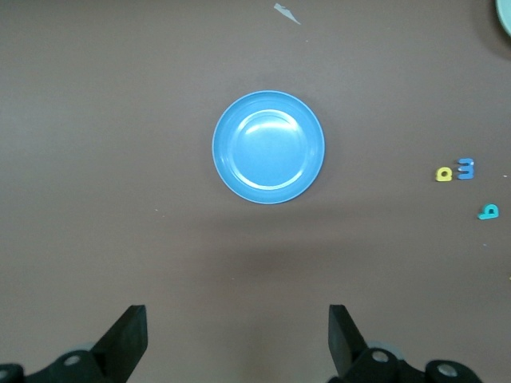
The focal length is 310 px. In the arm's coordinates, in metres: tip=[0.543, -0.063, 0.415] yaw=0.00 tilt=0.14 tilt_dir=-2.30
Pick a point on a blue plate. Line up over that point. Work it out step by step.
Blue plate: pixel (268, 140)
Going straight down, the gripper lands at: (273, 185)
Error right in the image ≈ -0.008 m
Error up in the image ≈ 0.083 m
Image right, in the arm's axes = (cos(yaw), sin(yaw)) = (cos(0.00), sin(0.00)) = (1.000, 0.000)
Image up, in the arm's axes = (-sin(yaw), cos(yaw)) = (0.000, 1.000)
Move = error right × image right + error up × image up = -0.008 × (1.000, 0.000) + 0.083 × (0.000, 1.000) = (-0.008, 0.083) m
Goal = tip + move = (0.543, -0.063) + (-0.008, 0.083) = (0.535, 0.020) m
Distance to move = √((-0.008)² + 0.083²) = 0.083 m
Lined up before moving (within 0.02 m)? 0.083 ≥ 0.02, so no
